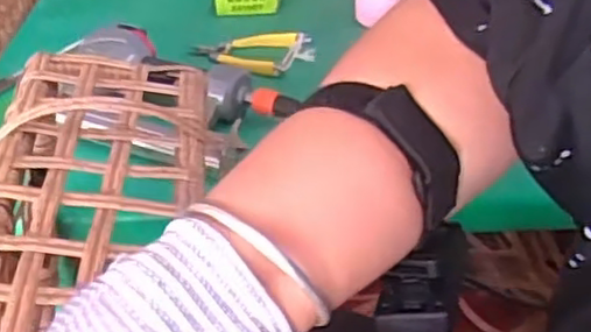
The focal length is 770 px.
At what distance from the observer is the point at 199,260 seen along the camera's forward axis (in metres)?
0.276

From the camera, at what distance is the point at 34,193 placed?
44.0cm

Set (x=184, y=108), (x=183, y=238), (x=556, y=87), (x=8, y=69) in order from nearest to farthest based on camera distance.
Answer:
(x=183, y=238), (x=556, y=87), (x=184, y=108), (x=8, y=69)

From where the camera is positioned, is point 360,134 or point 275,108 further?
point 275,108

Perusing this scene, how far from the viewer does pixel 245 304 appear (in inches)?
11.02

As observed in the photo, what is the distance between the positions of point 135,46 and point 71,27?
0.216m

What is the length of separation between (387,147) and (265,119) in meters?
0.433

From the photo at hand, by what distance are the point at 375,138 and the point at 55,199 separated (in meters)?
0.211

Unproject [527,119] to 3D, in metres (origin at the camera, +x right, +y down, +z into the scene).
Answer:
(0.094, -0.019, 0.325)

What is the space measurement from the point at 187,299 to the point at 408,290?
0.385 feet

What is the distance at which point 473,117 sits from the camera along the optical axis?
1.135 ft

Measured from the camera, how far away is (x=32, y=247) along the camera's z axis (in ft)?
1.332

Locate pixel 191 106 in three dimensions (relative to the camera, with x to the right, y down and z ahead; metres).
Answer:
(-0.074, -0.042, 0.548)

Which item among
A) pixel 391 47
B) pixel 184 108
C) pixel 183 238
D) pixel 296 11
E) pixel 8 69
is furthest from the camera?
pixel 296 11

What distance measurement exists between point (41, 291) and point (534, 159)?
0.786ft

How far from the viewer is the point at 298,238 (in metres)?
0.294

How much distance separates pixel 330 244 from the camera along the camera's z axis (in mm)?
300

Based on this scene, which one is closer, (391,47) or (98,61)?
(391,47)

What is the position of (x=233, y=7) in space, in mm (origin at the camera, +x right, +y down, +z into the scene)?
(-79, -203, 977)

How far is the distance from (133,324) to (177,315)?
0.052ft

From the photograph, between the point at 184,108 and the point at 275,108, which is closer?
the point at 184,108

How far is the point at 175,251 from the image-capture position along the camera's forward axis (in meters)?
0.277

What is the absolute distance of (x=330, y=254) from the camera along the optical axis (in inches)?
11.80
